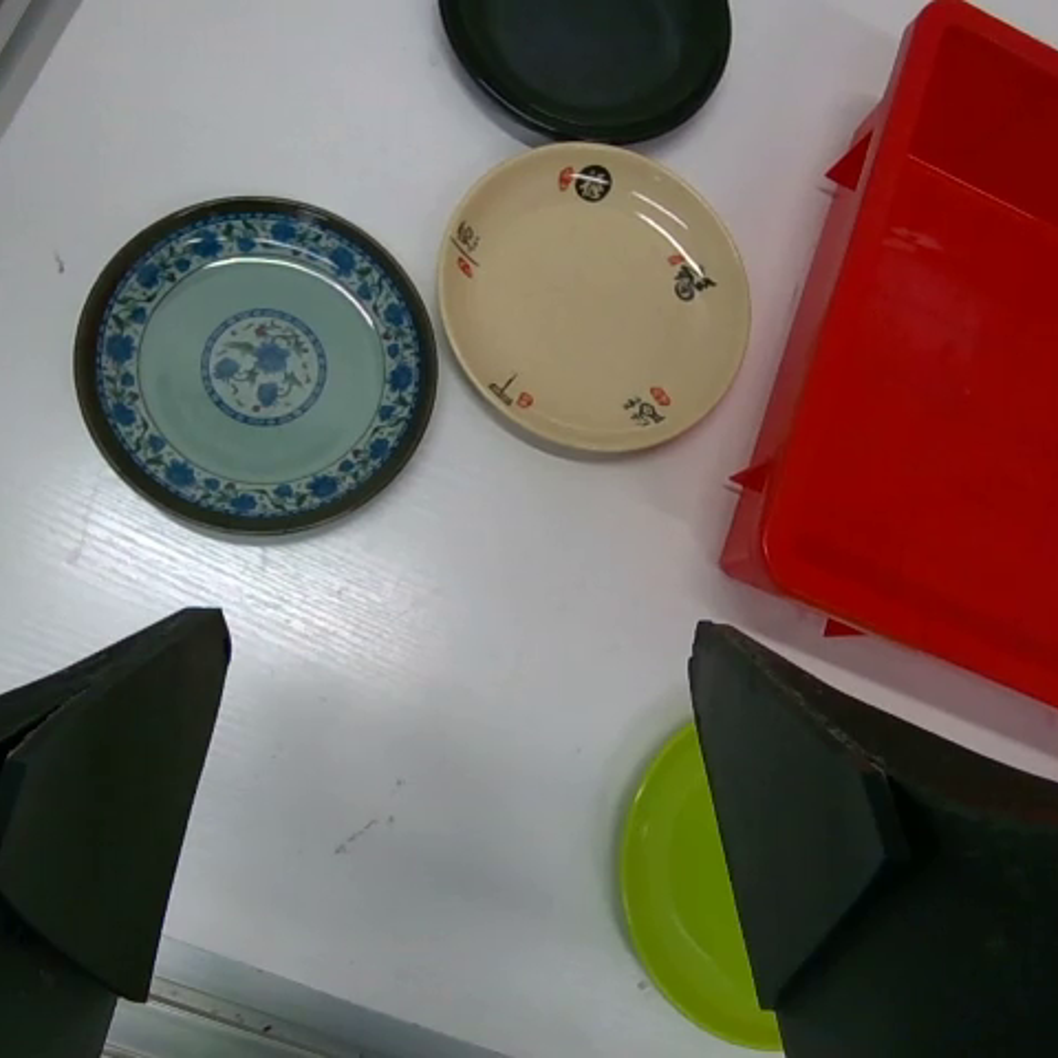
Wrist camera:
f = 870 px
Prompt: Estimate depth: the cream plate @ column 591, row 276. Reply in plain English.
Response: 16 inches.

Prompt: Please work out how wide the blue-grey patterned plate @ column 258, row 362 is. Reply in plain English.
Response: Approximately 6 inches.

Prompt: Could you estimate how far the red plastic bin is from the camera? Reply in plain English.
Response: About 17 inches from the camera.

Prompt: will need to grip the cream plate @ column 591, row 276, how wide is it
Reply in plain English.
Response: About 6 inches across.

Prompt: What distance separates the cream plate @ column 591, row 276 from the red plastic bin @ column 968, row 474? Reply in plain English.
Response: 9 inches or so.

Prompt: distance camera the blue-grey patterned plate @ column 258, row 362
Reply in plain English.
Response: That's 15 inches.

